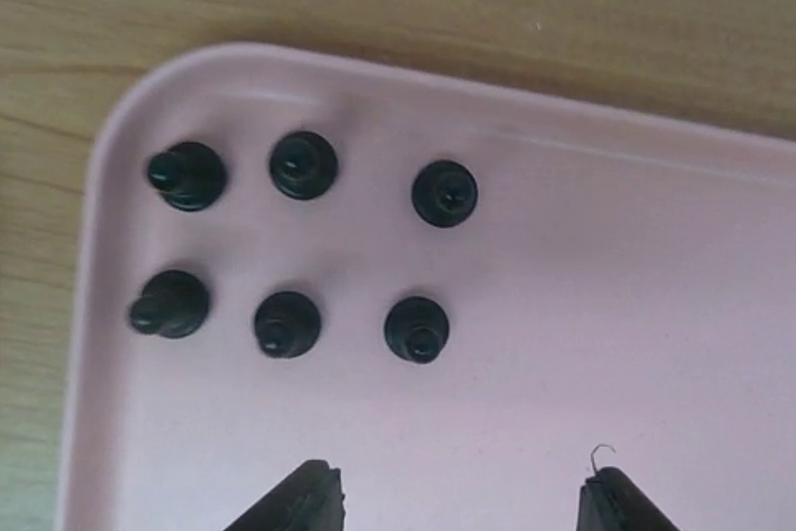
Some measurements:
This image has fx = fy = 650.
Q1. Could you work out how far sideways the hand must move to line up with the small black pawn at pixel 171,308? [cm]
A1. Left by 6.2 cm

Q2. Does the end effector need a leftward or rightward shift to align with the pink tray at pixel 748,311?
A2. Right

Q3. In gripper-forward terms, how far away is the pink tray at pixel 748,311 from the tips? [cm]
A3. 7.9 cm

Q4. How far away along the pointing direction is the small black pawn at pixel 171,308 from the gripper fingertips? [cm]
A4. 4.4 cm

